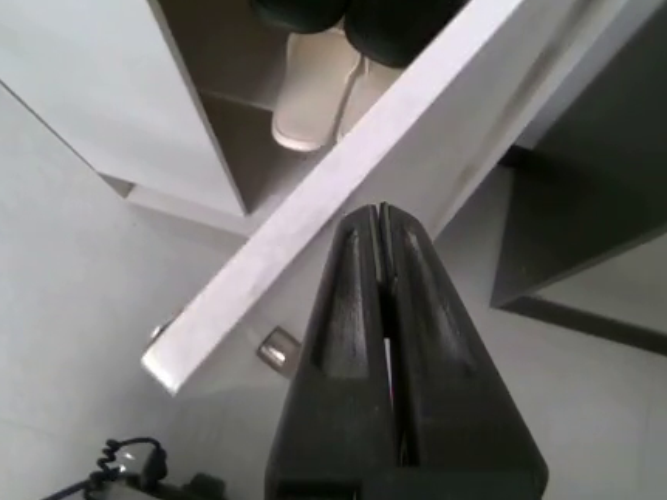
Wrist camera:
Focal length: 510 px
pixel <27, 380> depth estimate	95.6 cm.
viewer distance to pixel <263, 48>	67.8 cm.
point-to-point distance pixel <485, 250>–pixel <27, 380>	91.8 cm.
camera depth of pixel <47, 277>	98.8 cm.
